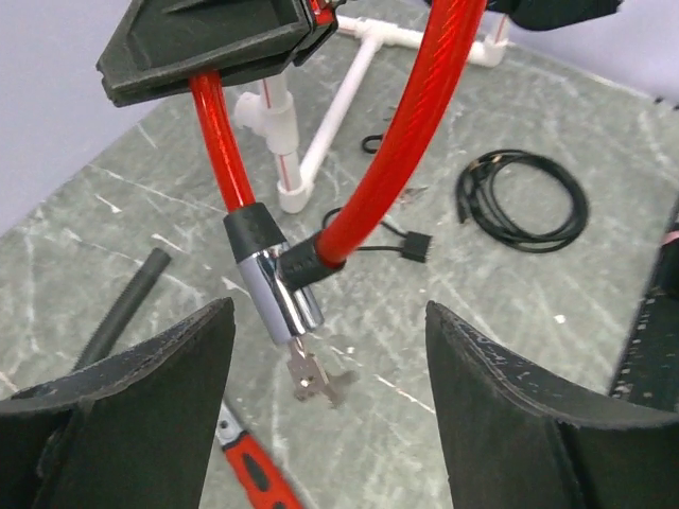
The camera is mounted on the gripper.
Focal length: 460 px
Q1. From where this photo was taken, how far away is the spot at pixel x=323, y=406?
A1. 18.8 in

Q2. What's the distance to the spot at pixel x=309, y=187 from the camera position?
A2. 23.1 in

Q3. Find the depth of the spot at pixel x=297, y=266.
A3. 7.1 in

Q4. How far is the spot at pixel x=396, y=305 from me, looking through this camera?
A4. 20.9 in

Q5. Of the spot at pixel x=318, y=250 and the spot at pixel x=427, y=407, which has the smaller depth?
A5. The spot at pixel x=318, y=250

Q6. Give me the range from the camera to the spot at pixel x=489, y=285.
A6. 21.4 in

